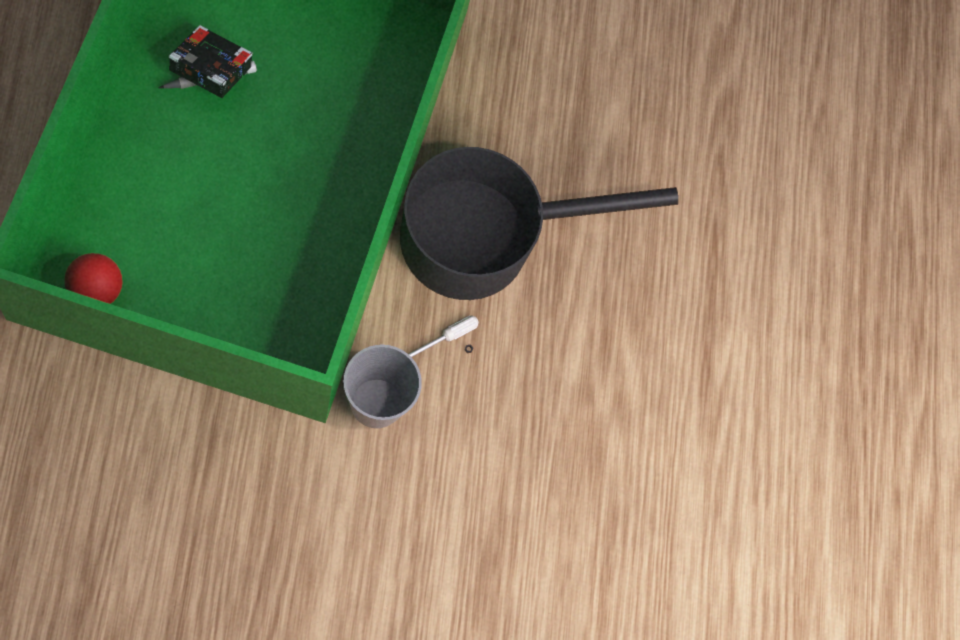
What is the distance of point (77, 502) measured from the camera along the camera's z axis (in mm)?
1689

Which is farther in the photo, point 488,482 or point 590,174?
point 590,174

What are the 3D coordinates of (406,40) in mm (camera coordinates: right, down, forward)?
(-97, -370, 1932)

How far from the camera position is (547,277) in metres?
1.859

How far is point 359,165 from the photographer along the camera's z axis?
1867 millimetres

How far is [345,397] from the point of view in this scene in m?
1.773

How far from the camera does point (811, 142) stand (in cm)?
197.4

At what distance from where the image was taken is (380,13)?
6.361ft

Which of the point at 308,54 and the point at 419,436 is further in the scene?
the point at 308,54

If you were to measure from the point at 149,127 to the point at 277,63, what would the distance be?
0.611 ft

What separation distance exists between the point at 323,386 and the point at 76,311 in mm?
287

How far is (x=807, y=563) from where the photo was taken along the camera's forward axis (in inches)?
70.49

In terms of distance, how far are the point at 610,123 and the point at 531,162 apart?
0.409ft

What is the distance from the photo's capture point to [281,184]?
1.844m

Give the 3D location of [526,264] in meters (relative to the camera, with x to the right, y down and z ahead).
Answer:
(0.059, -0.071, 1.860)

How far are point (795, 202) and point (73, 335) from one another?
94.3cm
